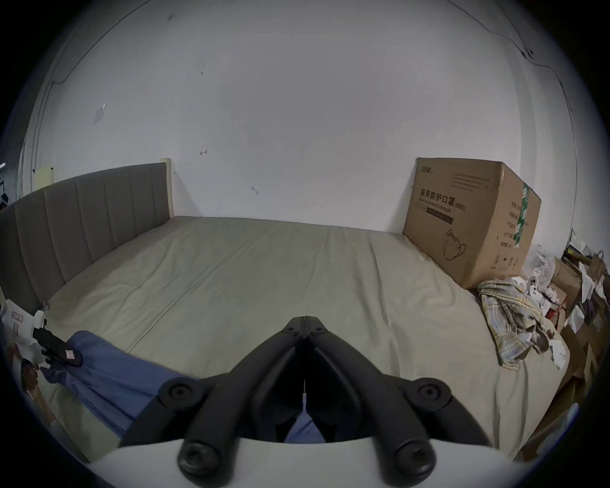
The distance from the camera to the spot at pixel (341,336) is 33 centimeters.
In the comparison between the spot at pixel (179,168) and the spot at pixel (460,238), the closer to the camera is the spot at pixel (460,238).
The distance of the spot at pixel (305,88) from the spot at pixel (460,238) is about 104 centimeters.
